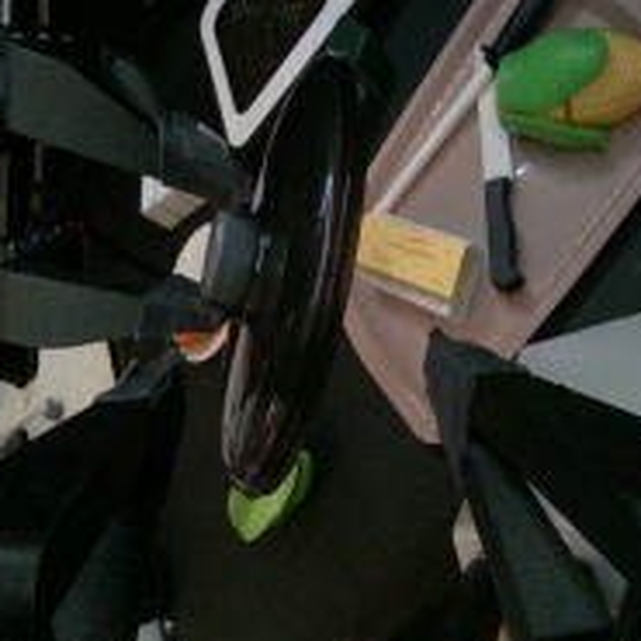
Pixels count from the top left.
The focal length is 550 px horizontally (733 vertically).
The scene depth at point (542,573) is 4 in.
The scene depth at the tray at (434,188) is 14 in.
The scene depth at point (389,559) is 13 in.
The scene depth at point (327,459) is 15 in.
The scene depth at point (348,32) is 16 in.
The scene depth at point (476,88) is 14 in.
